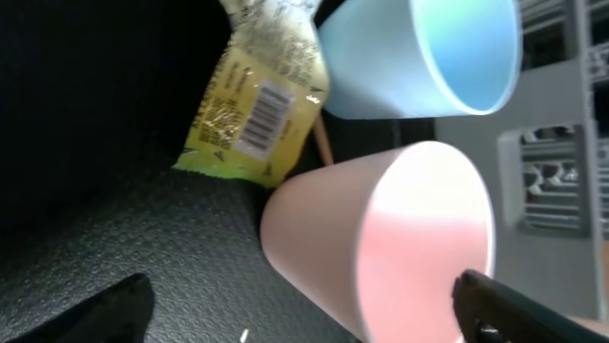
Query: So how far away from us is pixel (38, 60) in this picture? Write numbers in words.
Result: twelve centimetres
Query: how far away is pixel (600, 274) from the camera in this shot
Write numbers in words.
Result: seventeen centimetres
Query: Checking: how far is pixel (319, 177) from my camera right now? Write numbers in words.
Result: thirteen centimetres
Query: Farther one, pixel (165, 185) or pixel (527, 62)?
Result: pixel (527, 62)
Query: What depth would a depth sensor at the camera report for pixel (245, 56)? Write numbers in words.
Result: thirteen centimetres
